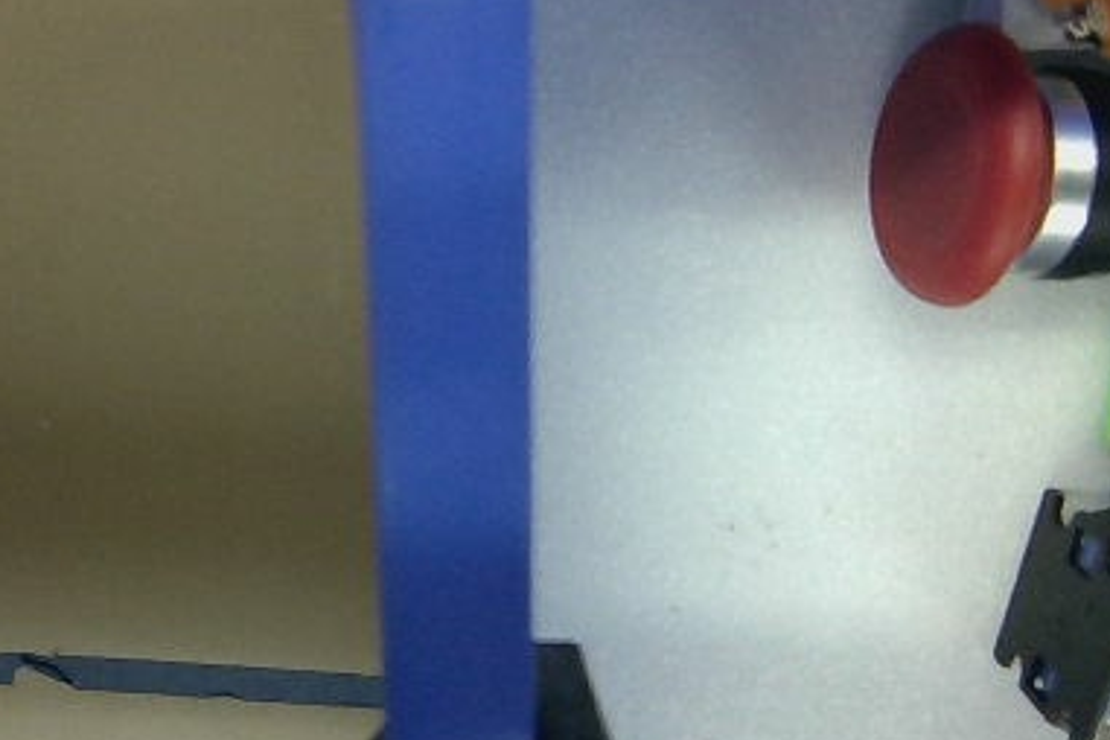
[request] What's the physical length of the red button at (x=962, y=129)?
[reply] 43 mm, roughly.
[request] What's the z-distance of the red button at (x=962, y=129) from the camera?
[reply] Somewhere near 205 mm.
